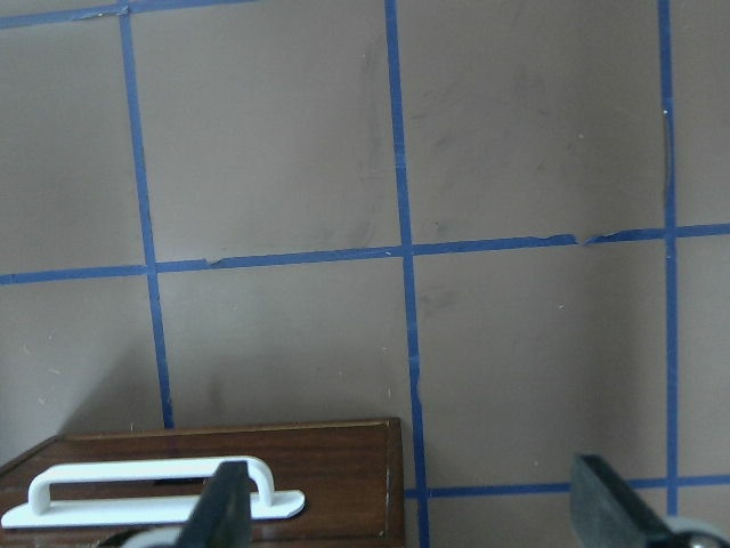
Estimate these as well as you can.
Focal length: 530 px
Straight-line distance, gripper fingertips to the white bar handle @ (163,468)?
10.5 inches
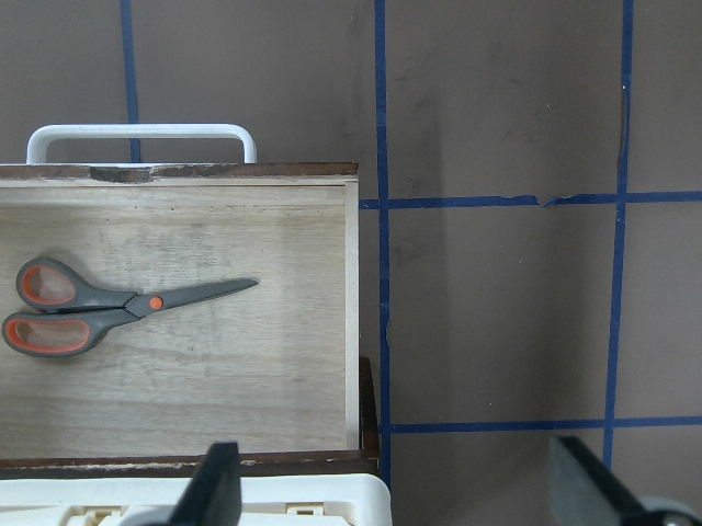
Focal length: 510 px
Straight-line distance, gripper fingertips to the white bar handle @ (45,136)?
13.7 inches
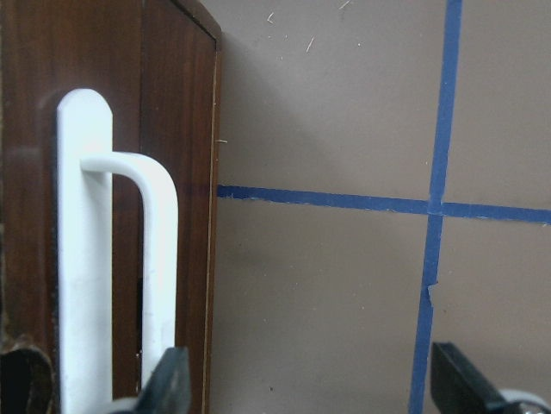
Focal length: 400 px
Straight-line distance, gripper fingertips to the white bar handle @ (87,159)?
4.4 inches
